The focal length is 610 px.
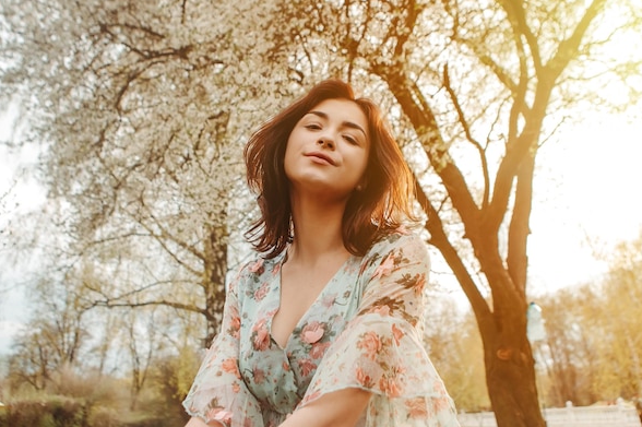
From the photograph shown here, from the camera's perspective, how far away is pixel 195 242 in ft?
40.1

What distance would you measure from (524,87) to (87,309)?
10531 mm

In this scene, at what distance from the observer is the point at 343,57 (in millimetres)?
8285

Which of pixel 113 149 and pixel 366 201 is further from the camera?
pixel 113 149

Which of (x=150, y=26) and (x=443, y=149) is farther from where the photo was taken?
(x=150, y=26)

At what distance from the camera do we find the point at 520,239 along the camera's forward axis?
8.32 m

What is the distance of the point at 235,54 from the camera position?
29.9 feet

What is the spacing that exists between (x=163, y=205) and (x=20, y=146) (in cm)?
287

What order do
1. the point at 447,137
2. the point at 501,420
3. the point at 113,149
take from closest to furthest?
1. the point at 501,420
2. the point at 447,137
3. the point at 113,149

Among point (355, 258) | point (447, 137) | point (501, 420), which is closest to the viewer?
point (355, 258)

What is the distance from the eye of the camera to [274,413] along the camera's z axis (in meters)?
1.62

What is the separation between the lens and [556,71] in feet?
25.6

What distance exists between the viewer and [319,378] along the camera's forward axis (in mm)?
1371

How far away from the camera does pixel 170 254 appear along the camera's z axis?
526 inches

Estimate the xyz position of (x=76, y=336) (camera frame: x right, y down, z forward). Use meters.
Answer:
(-6.13, 3.10, 15.34)

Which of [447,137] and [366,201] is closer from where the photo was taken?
[366,201]

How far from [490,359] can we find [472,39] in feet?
14.8

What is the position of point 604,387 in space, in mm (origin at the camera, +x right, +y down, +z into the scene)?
(12581, 7708, 27158)

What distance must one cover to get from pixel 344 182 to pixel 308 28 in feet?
24.0

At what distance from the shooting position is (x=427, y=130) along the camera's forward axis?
8646 mm

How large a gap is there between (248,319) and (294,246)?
0.95 feet

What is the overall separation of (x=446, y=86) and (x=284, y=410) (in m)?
8.61

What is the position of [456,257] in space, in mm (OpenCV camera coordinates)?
(1877, 603, 8459)
